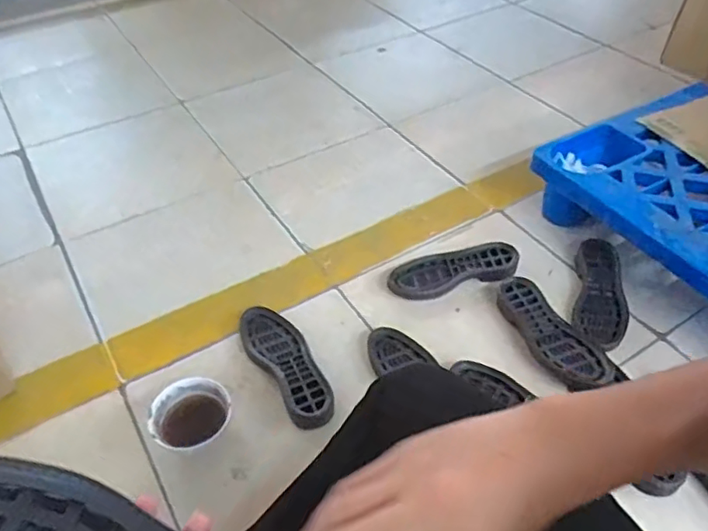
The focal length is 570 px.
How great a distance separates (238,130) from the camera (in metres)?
1.427

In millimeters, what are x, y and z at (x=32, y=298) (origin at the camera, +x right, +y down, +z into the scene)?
(-579, 59, 1024)

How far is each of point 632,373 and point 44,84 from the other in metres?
1.596

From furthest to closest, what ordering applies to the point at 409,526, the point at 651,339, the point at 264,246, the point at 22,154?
the point at 22,154, the point at 264,246, the point at 651,339, the point at 409,526

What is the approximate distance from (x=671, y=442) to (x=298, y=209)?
96.8 centimetres

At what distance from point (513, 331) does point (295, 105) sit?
2.865 feet

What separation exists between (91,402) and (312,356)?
352 millimetres

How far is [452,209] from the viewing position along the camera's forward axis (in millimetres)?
1208

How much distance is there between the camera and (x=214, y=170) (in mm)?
1344

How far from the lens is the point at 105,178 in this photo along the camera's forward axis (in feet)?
4.375

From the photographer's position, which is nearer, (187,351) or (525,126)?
(187,351)

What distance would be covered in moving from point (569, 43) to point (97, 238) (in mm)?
1487

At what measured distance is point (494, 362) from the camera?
3.018ft

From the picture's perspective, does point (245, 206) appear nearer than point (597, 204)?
No

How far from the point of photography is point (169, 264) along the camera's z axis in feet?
3.699

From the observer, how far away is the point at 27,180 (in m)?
1.292

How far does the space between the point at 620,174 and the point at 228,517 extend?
34.90 inches

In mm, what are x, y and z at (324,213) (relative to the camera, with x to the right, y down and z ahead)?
(-63, -111, 1223)

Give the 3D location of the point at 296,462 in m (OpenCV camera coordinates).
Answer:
(-0.082, 0.284, 0.820)

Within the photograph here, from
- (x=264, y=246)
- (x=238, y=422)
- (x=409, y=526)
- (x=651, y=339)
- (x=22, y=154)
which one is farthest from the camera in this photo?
(x=22, y=154)

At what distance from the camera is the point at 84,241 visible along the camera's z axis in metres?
1.133

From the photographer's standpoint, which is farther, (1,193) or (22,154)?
(22,154)

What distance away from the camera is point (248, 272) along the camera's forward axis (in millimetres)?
1123
